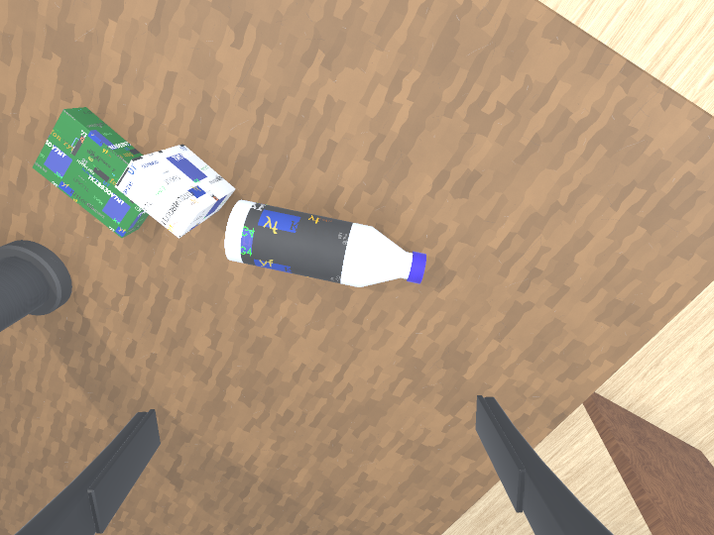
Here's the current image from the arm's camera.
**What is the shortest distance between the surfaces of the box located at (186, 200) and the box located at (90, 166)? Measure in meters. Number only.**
0.007

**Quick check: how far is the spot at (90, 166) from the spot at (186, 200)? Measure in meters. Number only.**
0.130

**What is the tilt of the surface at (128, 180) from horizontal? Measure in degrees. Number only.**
0

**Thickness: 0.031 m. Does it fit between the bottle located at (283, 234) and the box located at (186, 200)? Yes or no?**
No

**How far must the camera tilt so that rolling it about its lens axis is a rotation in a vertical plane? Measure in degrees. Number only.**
65

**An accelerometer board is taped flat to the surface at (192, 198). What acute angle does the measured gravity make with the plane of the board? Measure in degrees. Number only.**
0

